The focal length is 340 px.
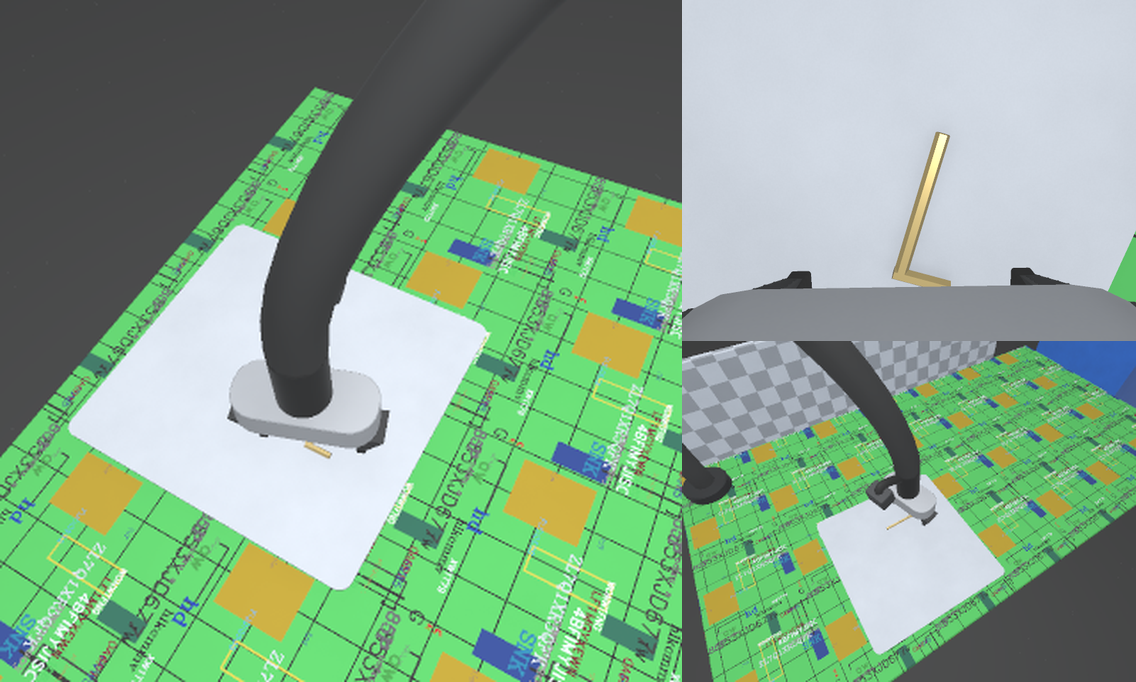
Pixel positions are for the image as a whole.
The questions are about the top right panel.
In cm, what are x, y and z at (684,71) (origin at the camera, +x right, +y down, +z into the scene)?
(-8.0, -3.5, 11.9)

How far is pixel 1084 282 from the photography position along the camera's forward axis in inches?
5.30

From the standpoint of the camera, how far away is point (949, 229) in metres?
0.130

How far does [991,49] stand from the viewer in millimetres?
118

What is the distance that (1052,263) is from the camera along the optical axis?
133 millimetres

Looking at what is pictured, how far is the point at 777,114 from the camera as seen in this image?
0.122 metres

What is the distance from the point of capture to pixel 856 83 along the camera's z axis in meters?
0.120

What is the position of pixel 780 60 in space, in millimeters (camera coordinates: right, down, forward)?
(-45, -39, 119)

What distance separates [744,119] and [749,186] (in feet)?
0.083

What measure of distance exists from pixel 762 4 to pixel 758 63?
0.019m

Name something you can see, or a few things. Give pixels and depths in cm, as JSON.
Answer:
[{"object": "hex key", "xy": [919, 219], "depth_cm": 12.4}]

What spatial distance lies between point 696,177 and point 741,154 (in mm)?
20

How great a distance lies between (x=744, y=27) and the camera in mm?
116

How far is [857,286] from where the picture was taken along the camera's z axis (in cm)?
13.4

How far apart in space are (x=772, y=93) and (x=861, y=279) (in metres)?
0.078
